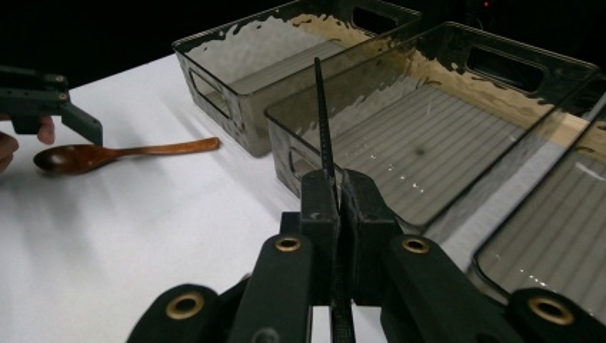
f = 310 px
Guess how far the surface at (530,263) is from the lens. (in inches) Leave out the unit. 8.9
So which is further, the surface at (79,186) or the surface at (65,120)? surface at (79,186)
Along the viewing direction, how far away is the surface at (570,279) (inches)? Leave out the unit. 8.6
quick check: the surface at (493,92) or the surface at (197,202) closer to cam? surface at (197,202)
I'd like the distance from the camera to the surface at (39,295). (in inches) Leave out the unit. 9.3
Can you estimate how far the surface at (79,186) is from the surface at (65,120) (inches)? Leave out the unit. 3.0
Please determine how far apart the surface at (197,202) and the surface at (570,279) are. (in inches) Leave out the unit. 11.8
